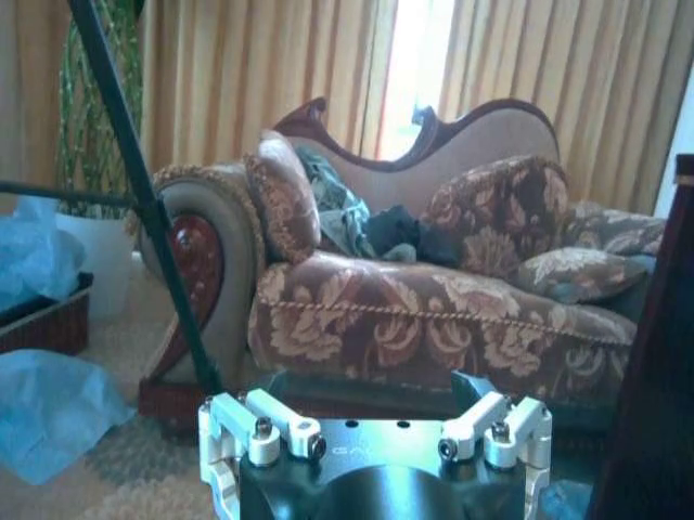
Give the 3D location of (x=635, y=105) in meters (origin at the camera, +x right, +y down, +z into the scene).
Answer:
(2.292, -0.951, 2.830)

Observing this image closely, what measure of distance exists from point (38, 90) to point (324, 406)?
8.374 feet

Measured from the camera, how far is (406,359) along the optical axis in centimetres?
99.0

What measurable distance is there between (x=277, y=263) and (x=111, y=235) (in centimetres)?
91.7

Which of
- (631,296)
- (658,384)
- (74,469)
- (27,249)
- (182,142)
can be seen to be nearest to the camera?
(658,384)

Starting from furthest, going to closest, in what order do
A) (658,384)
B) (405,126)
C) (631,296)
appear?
(405,126), (631,296), (658,384)

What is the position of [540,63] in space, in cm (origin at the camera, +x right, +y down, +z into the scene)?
(138.9, -110.2, 258.6)

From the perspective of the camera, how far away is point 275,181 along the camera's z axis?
3.340 ft

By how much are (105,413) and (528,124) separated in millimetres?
2234

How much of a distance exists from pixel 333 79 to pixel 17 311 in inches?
75.44

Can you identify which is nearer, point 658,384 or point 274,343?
point 658,384

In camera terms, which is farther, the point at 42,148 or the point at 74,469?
the point at 42,148

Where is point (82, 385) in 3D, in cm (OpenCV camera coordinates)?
(-81.1, 27.7, 105.6)

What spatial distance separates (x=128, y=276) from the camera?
5.248 feet

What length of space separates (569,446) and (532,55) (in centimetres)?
216.6

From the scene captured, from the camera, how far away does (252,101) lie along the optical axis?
2.35 meters

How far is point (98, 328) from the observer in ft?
4.97

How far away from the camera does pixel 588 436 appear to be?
1.19 m

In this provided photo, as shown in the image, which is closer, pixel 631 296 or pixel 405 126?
pixel 631 296

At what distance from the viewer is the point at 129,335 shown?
1.53 meters

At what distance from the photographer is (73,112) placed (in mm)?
1673

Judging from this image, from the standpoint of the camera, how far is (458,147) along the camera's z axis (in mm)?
1966

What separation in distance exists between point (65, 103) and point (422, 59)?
6.767 ft
